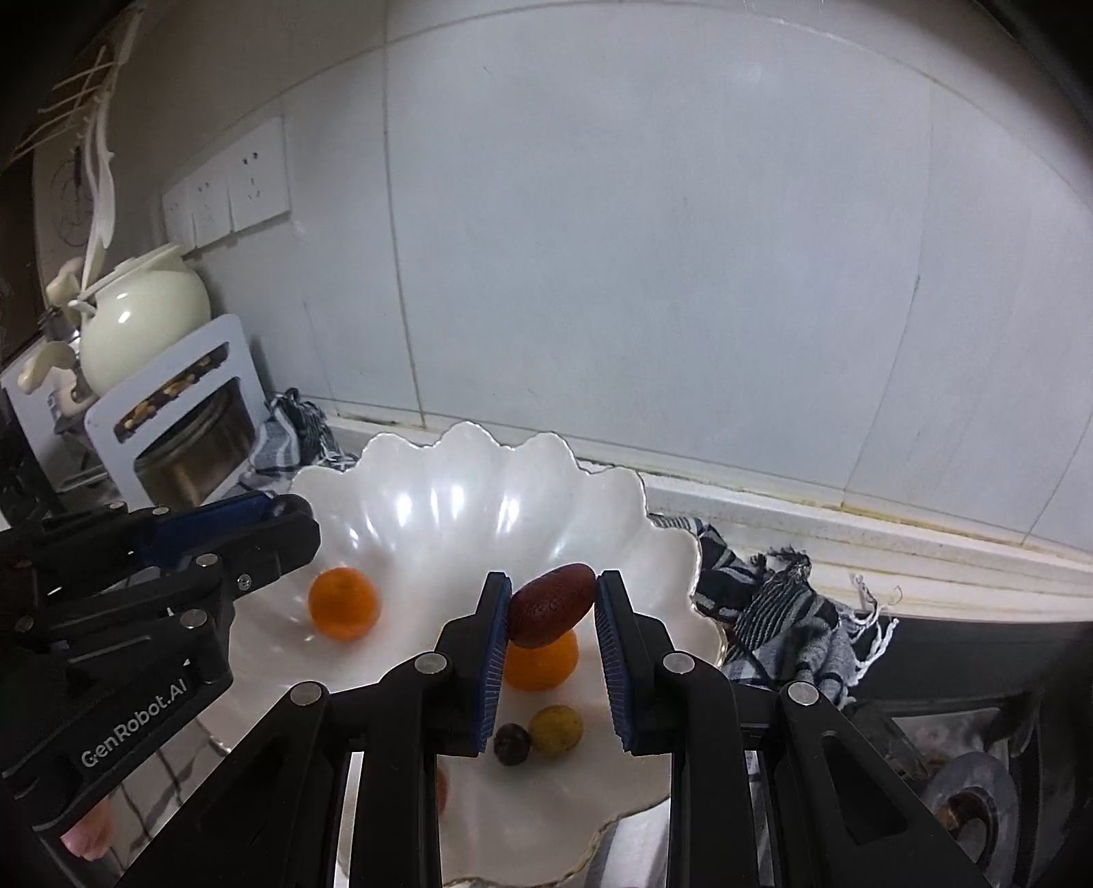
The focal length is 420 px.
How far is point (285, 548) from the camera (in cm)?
11.4
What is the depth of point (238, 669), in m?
0.165
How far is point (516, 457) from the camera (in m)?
0.294
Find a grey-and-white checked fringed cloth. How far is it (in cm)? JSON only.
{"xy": [787, 633], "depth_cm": 20.9}
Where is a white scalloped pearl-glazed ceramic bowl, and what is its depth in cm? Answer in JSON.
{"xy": [427, 519], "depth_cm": 28.9}
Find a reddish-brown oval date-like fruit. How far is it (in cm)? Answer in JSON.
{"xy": [552, 602], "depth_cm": 11.4}
